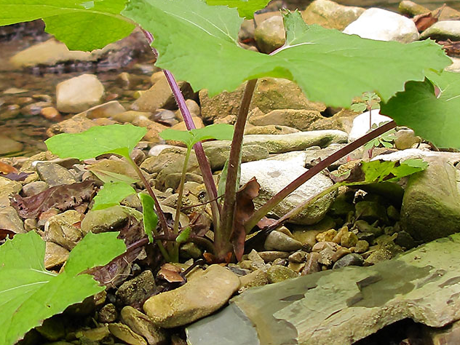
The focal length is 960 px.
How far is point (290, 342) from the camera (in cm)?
63.6
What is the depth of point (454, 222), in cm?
73.4
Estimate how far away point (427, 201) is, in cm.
74.1
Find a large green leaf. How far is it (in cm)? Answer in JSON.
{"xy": [298, 60], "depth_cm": 61.6}
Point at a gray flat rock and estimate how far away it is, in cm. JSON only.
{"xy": [346, 314], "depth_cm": 65.3}
